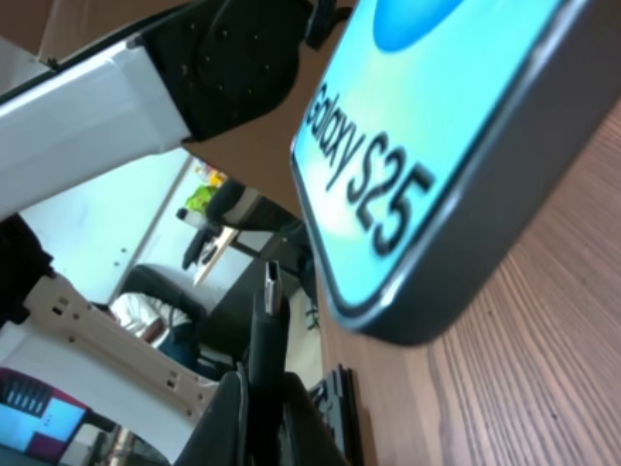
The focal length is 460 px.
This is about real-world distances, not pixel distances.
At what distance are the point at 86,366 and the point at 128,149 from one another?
185 millimetres

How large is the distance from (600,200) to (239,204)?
157.5cm

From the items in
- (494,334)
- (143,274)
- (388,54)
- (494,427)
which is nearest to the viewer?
(388,54)

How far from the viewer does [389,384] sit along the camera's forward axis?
48.7 centimetres

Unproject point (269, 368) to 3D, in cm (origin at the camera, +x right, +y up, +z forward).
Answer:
(-0.8, -2.5, 8.4)

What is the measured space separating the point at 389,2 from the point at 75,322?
0.331 meters

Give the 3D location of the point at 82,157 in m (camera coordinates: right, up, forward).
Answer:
(-0.121, 0.040, 0.232)

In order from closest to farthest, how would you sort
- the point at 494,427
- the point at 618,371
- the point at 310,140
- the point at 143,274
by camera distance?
the point at 310,140 → the point at 618,371 → the point at 494,427 → the point at 143,274

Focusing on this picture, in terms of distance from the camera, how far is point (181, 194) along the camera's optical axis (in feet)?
8.098

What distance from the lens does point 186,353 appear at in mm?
2624

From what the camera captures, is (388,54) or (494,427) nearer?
(388,54)

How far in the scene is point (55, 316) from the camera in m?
0.316

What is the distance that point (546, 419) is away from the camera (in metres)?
0.330

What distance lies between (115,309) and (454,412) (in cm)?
267.0

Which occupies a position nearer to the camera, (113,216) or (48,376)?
(48,376)

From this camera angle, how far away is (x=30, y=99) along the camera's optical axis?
0.218 metres

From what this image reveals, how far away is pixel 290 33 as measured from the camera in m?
0.199

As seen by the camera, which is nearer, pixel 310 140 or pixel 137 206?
pixel 310 140

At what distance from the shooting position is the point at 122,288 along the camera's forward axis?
2732mm

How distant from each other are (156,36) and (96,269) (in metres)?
2.810

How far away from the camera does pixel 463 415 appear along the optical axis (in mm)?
391

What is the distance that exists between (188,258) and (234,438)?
7.565 feet

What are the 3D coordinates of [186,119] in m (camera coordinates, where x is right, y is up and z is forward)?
(-0.061, 0.055, 0.219)
